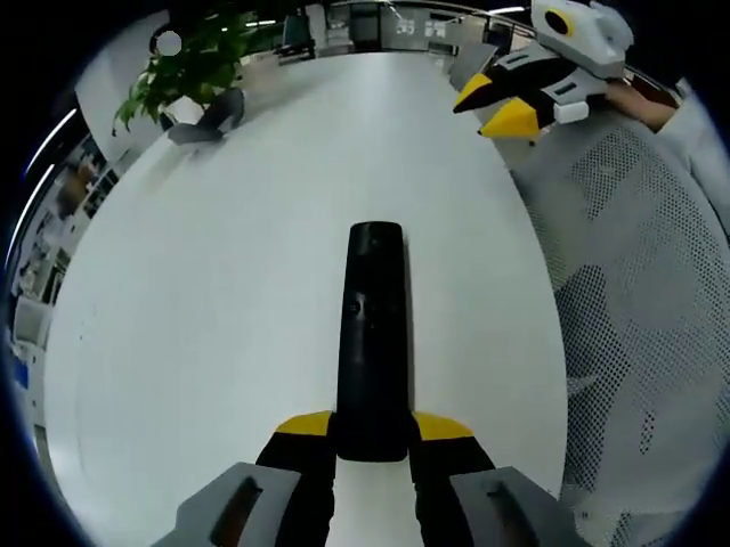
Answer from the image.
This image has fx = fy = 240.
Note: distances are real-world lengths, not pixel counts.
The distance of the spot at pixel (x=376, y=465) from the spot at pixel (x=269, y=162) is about 320 mm.
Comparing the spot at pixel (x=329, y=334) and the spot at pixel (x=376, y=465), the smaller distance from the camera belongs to the spot at pixel (x=376, y=465).
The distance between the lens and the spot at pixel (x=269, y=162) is 245 mm.
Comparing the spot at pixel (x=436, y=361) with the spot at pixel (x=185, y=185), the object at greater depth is the spot at pixel (x=185, y=185).
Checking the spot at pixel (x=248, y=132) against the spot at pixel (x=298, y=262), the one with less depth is the spot at pixel (x=298, y=262).
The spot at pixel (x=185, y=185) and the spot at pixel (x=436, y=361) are 406 mm apart.
